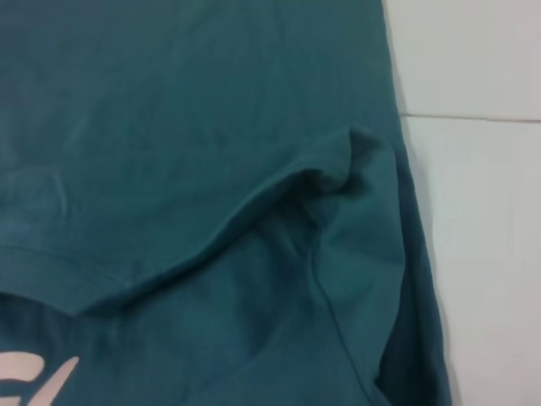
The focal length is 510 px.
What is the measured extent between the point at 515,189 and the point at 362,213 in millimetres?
92

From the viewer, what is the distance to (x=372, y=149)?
0.275 m

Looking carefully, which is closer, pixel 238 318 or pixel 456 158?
pixel 238 318

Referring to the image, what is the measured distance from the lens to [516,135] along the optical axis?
0.304 m

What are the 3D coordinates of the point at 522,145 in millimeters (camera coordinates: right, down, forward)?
(143, -34, 299)

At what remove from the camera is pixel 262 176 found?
313mm

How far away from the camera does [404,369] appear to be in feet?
0.766

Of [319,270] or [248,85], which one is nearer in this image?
[319,270]

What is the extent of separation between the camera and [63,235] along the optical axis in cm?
30.4

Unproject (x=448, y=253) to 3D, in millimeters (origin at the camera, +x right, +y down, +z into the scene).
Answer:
(89, 25, 266)

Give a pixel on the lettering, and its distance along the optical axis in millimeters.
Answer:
(33,375), 254 millimeters

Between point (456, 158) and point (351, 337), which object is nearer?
point (351, 337)

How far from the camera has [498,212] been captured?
27.5 cm

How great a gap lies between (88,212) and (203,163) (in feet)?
0.247

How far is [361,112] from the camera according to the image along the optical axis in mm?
331

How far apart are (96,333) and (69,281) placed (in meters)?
0.038

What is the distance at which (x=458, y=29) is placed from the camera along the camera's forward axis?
367 mm

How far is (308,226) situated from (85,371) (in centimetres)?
13.3
